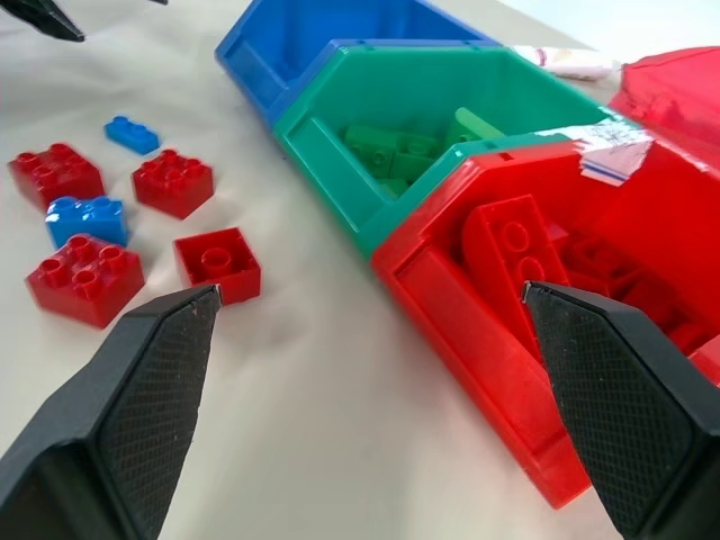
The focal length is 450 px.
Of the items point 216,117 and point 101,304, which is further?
point 216,117

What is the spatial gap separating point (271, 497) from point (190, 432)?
0.083 m

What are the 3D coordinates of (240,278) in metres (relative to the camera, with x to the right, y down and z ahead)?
(-0.050, 0.005, 0.197)

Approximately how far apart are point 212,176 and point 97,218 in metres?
0.068

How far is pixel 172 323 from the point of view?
7.5 centimetres

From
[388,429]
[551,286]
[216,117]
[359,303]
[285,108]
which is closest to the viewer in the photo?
[551,286]

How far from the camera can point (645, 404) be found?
0.063m

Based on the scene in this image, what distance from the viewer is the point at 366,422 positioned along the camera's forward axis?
17.4cm

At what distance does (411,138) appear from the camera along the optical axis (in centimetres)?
29.0

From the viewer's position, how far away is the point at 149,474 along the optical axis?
0.216 ft

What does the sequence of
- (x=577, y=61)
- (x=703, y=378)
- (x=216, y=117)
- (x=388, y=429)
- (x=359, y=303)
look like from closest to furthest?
1. (x=703, y=378)
2. (x=388, y=429)
3. (x=359, y=303)
4. (x=216, y=117)
5. (x=577, y=61)

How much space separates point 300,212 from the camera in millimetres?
261

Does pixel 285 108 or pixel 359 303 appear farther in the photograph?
pixel 285 108

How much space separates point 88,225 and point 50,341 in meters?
0.057

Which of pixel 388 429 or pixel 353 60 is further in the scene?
pixel 353 60

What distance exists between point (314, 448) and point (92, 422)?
12.0 centimetres

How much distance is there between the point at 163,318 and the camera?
7.4cm

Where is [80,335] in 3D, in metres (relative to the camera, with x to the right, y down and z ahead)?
(-0.113, 0.028, 0.182)

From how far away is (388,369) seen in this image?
192 millimetres

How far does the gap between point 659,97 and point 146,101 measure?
416 mm

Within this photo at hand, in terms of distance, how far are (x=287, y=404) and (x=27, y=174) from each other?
17.7cm

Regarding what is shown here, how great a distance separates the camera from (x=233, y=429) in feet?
0.540

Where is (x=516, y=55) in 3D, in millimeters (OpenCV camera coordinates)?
(110, -144, 300)
